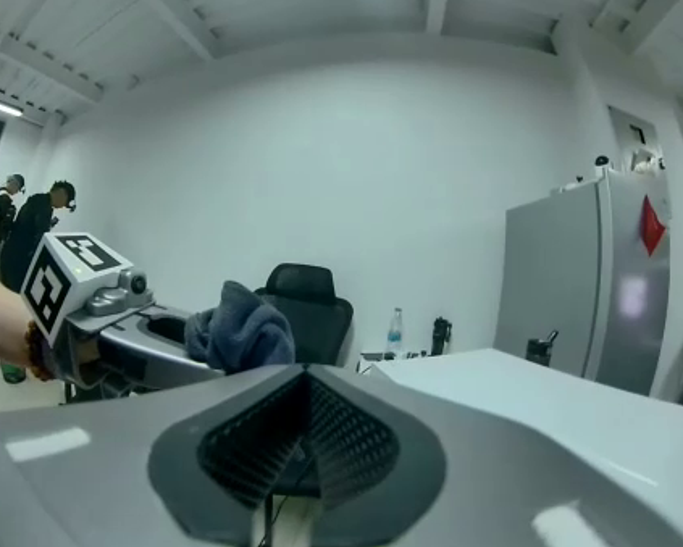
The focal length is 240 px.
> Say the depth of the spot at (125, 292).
0.165 meters
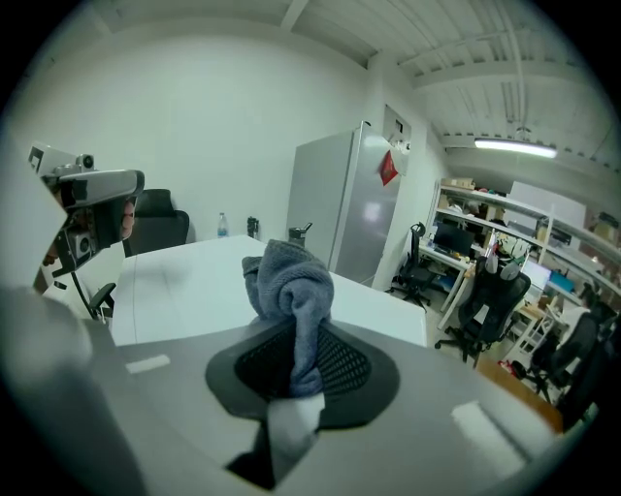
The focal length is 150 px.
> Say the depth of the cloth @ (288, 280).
0.102 meters
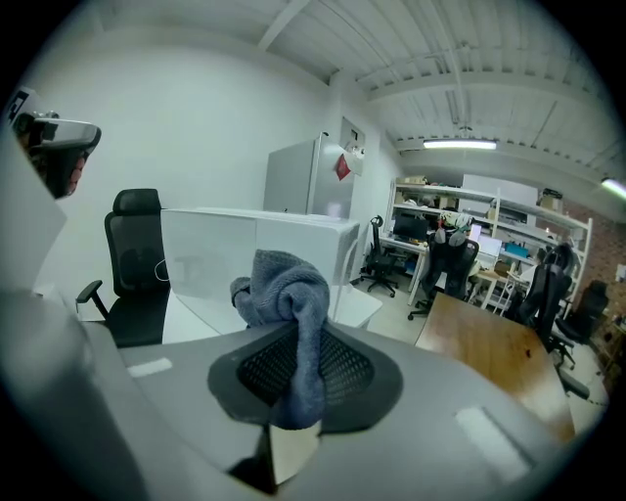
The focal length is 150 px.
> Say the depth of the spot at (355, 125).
1.423 meters
